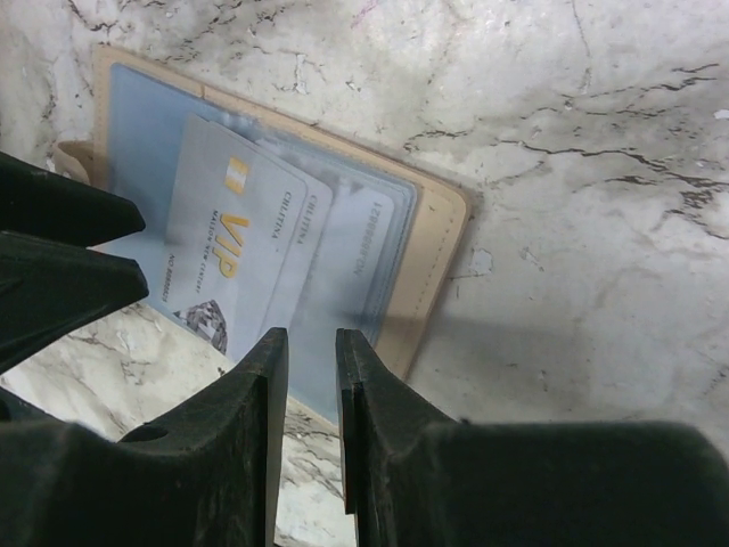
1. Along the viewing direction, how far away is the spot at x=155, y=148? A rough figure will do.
19 centimeters from the camera.
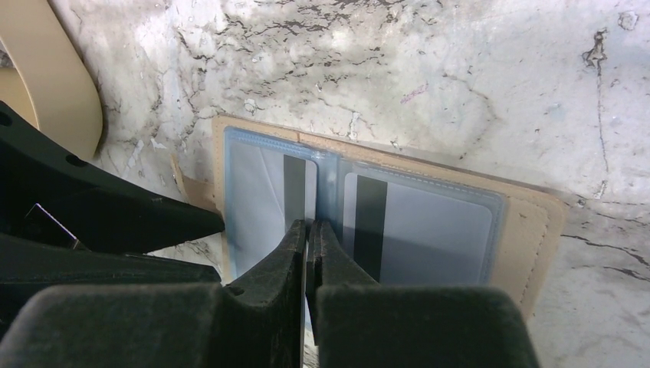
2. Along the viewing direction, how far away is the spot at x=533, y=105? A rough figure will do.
10 centimeters from the camera.
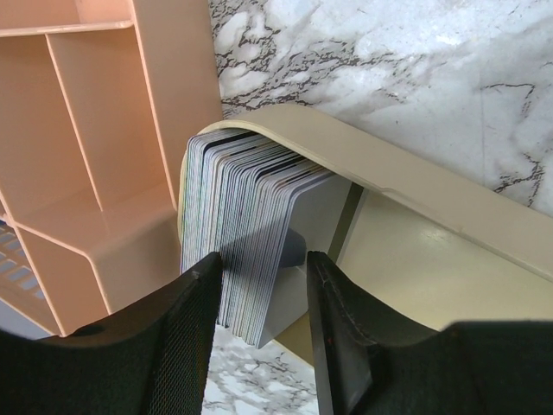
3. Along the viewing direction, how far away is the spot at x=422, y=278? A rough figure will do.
17 centimeters from the camera.
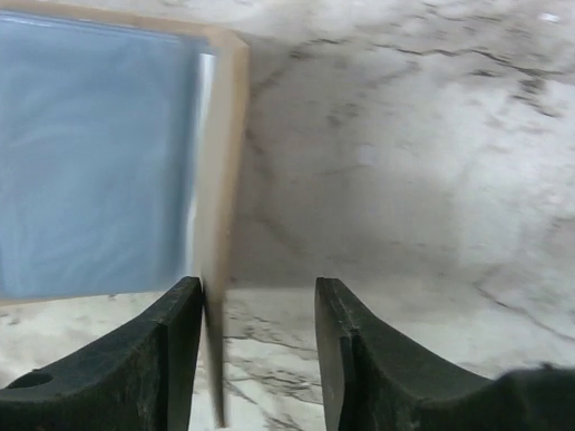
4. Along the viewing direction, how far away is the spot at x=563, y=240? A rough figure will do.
15 centimeters from the camera.
